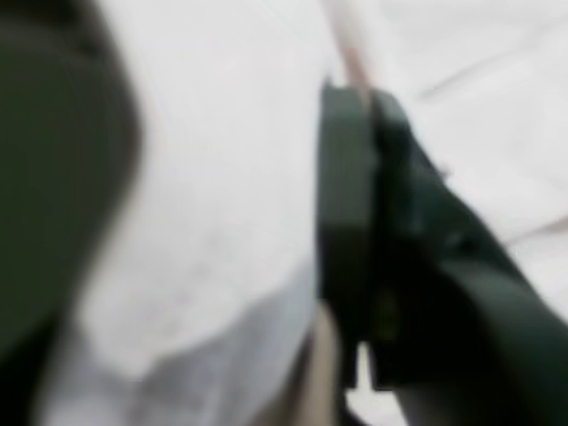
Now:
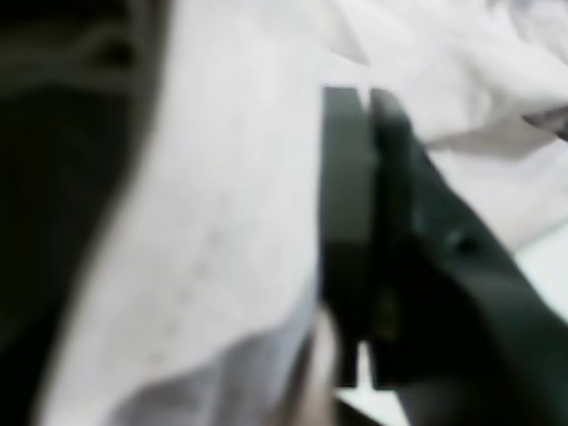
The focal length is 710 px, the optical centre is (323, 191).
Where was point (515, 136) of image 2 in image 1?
out of view
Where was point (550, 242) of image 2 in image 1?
out of view
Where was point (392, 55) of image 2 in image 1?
out of view
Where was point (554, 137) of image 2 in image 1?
out of view
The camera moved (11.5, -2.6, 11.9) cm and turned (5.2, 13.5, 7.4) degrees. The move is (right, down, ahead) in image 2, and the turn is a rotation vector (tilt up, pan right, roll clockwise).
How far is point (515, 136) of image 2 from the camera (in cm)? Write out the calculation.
Same point in image 1: out of view, so can't triangulate
Depth ≈ 31.9 cm
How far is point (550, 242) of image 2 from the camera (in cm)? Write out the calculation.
Same point in image 1: out of view, so can't triangulate
Depth ≈ 34.5 cm
